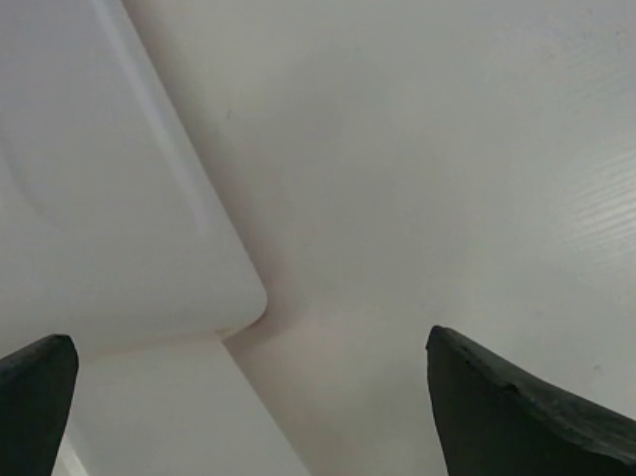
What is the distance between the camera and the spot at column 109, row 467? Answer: Approx. 21.6 cm.
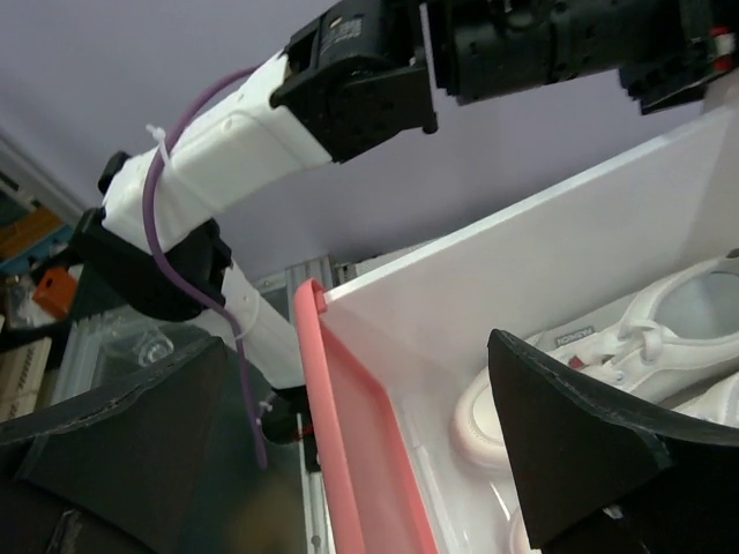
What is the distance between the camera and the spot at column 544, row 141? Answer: Approx. 72.7 cm.
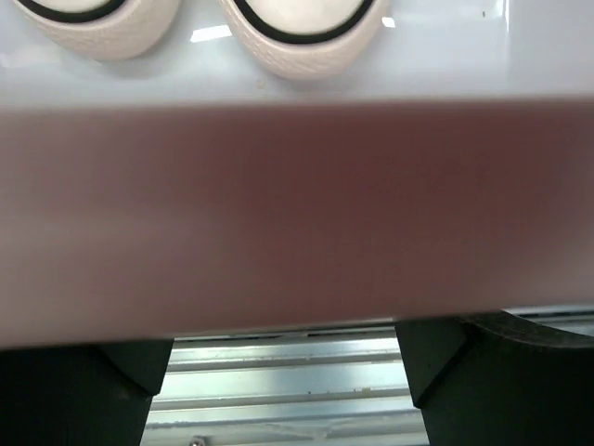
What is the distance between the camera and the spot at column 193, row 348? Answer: Approx. 26.0 cm.
